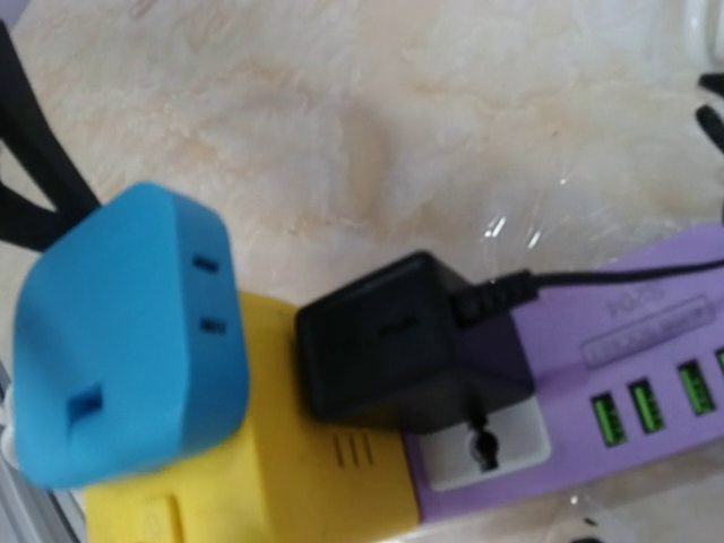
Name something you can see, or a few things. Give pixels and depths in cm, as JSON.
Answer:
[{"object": "black plug", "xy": [396, 341], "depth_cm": 10.7}, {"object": "yellow block", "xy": [283, 475], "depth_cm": 10.4}]

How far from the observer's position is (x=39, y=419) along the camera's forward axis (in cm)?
11.5

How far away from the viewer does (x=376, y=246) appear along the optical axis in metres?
0.21

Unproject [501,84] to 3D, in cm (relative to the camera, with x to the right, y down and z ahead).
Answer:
(5.4, -7.0, 20.6)

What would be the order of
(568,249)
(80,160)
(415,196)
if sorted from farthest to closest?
(80,160), (415,196), (568,249)

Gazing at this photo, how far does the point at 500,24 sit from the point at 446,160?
6.2 cm

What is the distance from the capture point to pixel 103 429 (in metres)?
0.10

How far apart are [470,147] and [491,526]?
5.08 inches

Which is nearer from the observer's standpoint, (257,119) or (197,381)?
(197,381)

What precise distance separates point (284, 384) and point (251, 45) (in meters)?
0.23

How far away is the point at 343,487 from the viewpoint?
118 millimetres

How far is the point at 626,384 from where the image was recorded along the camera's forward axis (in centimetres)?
12.7

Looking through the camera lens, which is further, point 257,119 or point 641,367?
point 257,119

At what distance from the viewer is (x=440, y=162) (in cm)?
21.0

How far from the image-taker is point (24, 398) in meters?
0.12

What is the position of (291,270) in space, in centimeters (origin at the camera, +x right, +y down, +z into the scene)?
(-2.6, 0.0, 23.2)

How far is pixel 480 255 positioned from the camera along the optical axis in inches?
7.52
